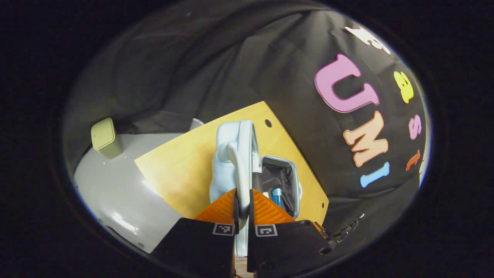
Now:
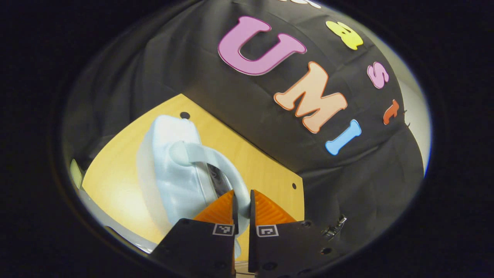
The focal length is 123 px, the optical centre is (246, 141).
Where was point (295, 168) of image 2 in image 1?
[329, 191]
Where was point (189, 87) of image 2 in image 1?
[274, 99]
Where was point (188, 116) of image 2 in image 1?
[270, 125]
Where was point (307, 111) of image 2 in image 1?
[360, 149]
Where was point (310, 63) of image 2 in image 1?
[376, 112]
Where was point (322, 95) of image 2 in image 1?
[375, 139]
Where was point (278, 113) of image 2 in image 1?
[340, 145]
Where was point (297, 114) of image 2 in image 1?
[353, 149]
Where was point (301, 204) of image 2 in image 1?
[322, 221]
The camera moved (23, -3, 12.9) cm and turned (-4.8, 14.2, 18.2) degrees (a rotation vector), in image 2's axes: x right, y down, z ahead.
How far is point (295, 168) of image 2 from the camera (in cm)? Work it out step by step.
Match in image 1: (329, 191)
Lens distortion: too large to triangulate
Depth ≈ 89.2 cm
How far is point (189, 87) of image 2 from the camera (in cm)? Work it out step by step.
Match in image 1: (274, 99)
Lens distortion: too large to triangulate
Depth ≈ 58.6 cm
